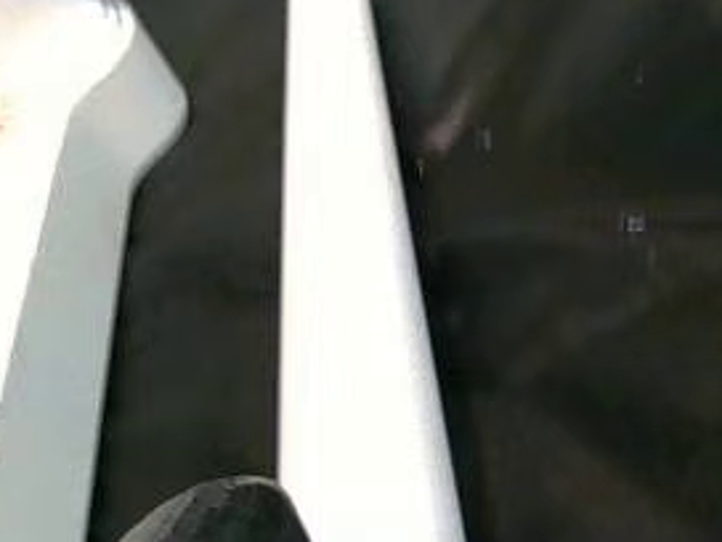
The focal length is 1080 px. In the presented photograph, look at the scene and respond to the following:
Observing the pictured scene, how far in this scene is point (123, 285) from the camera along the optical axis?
294mm

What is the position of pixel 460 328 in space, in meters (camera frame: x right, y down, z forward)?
(0.020, 0.012, 0.217)

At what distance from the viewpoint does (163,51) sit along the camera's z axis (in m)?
0.398

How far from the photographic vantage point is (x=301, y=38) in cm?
29.2

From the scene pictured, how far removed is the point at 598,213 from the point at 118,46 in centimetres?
17.4

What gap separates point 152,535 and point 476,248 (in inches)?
6.18

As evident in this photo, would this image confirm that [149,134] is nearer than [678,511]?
No

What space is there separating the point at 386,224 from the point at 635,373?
0.063 m

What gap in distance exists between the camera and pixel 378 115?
0.260 m

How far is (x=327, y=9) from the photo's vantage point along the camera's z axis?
11.93 inches

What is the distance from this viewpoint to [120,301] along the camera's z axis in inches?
11.36

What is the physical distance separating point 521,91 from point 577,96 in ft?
0.058

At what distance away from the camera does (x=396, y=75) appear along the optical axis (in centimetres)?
31.4

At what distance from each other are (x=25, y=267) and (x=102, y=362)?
29mm

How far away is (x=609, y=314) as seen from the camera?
20.3 cm

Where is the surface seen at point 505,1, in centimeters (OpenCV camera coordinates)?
(4.3, -7.9, 31.9)

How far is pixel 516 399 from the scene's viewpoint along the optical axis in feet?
0.644

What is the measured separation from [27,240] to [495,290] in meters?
0.120

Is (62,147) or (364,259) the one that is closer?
(364,259)

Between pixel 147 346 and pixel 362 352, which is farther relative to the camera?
pixel 147 346

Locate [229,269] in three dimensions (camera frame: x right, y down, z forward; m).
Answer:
(-0.033, 0.000, 0.280)
